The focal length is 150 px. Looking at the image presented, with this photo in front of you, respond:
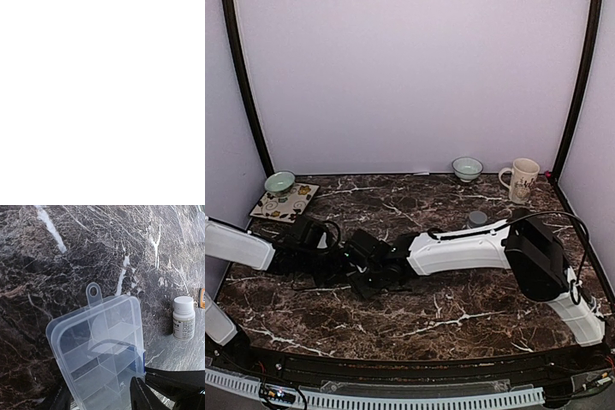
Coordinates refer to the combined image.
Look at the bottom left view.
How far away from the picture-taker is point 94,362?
11.0 cm

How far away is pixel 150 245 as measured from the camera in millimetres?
143

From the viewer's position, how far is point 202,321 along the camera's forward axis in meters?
0.380

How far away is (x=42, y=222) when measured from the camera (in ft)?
0.232

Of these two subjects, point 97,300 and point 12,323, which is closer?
point 12,323

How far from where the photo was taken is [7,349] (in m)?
0.067

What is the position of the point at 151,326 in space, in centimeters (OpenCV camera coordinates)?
(5.6, 2.1, 16.0)

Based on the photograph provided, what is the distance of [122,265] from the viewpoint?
0.117m

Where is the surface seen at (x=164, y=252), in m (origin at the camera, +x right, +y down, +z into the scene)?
(0.078, -0.069, 0.165)

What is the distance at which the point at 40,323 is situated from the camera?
79 mm

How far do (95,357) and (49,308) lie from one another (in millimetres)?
55

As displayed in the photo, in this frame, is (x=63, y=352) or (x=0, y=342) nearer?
(x=0, y=342)

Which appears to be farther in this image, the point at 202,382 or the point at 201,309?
the point at 201,309

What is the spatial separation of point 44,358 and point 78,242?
0.253 feet

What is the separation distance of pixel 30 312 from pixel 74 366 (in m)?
0.051

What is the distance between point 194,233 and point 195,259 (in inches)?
2.57

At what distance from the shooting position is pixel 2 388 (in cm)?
6.4
